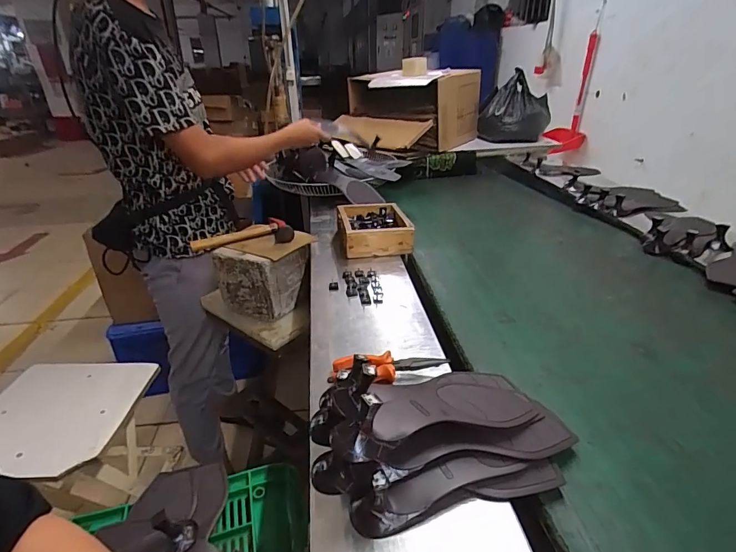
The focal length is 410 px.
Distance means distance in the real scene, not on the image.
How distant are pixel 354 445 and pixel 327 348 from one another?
0.268 m

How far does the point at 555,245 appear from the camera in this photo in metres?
0.980

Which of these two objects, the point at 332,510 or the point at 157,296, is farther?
the point at 157,296

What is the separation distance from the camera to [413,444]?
1.391 ft

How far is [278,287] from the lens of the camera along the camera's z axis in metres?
0.876

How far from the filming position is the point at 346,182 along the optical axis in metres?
1.190

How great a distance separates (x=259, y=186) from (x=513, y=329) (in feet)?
6.363

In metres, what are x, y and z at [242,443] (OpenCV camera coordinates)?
(-0.461, 0.616, 1.515)

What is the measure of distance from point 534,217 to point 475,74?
35.02 inches

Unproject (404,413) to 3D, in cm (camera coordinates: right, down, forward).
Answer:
(3.7, 14.1, 42.4)

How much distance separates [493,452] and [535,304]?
369 millimetres

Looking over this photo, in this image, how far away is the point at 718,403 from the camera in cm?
53.5

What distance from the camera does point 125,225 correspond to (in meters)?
0.978

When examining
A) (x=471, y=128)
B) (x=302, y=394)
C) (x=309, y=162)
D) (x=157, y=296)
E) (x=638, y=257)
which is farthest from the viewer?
(x=471, y=128)

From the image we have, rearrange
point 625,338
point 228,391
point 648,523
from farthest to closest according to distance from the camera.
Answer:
point 228,391 > point 625,338 > point 648,523

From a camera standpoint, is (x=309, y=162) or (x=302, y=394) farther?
(x=309, y=162)

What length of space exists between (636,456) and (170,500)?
2.122ft

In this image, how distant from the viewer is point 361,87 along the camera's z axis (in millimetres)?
1779

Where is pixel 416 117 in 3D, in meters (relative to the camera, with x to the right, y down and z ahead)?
(0.200, -0.652, 1.698)

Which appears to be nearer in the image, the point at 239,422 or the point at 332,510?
the point at 332,510

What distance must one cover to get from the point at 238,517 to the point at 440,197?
1193 mm

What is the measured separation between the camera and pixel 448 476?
1.358 feet

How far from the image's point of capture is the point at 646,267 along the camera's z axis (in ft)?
2.894
